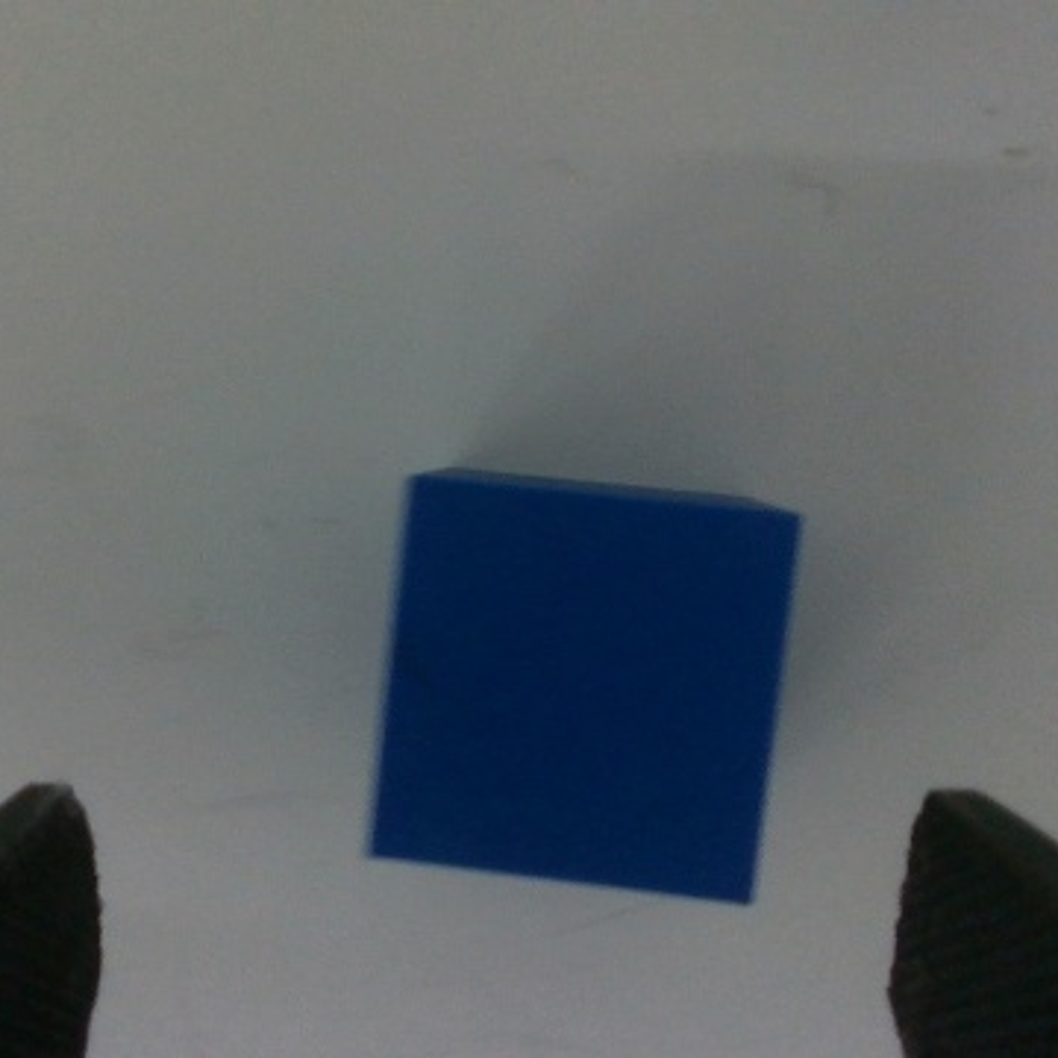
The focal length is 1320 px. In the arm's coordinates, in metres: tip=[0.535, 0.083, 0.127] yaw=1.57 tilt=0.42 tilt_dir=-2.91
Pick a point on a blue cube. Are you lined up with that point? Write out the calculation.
Blue cube: pixel (586, 683)
Where the gripper would land: (509, 817)
Error right in the image ≈ 0.009 m
Error up in the image ≈ 0.017 m
Image right, in the arm's axes = (cos(yaw), sin(yaw)) = (cos(1.57), sin(1.57)) = (0.001, 1.000)
Image up, in the arm's axes = (-sin(yaw), cos(yaw)) = (-1.000, 0.001)
Move = error right × image right + error up × image up = 0.009 × (0.001, 1.000) + 0.017 × (-1.000, 0.001) = (-0.017, 0.009) m
Goal = tip + move = (0.535, 0.083) + (-0.017, 0.009) = (0.518, 0.092) m
Length of the move = √((-0.017)² + 0.009²) = 0.019 m
Lined up (within 0.02 m)? 0.019 < 0.02, so yes
